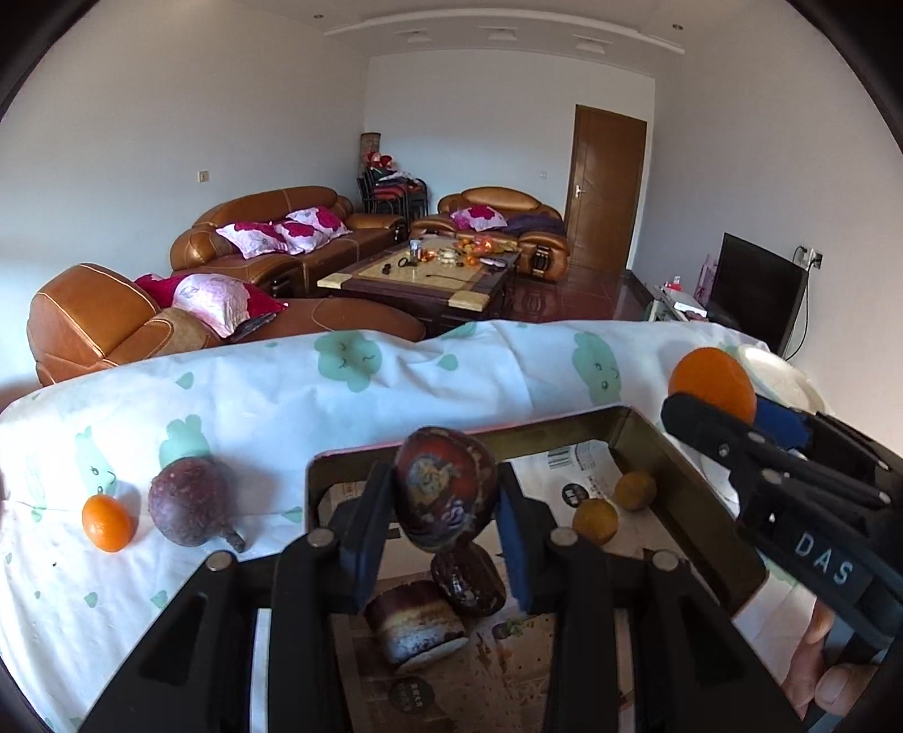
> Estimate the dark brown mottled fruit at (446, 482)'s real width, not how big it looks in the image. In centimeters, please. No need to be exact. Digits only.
3
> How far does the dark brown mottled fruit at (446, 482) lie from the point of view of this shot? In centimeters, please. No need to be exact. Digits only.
10
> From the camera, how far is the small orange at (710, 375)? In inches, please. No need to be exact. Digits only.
4
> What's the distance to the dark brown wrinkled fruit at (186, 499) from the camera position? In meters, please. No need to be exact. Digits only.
0.13
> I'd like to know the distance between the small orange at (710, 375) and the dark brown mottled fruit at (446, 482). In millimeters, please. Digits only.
114
